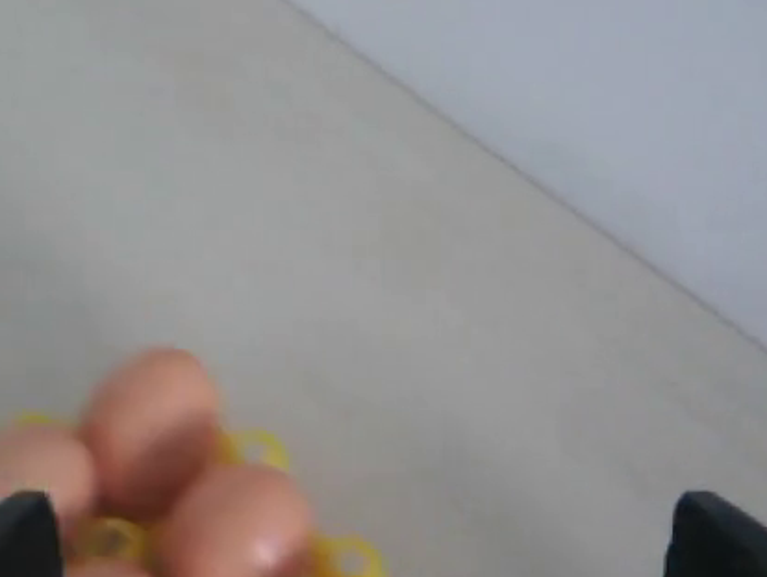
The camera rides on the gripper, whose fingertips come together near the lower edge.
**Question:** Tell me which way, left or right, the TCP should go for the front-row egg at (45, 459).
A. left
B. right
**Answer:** A

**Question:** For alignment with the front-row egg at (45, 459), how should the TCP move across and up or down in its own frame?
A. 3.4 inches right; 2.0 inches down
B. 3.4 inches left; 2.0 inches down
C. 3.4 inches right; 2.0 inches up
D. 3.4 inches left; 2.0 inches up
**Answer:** B

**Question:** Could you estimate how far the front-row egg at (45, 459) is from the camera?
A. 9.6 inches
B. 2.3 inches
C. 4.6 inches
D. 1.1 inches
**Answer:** A

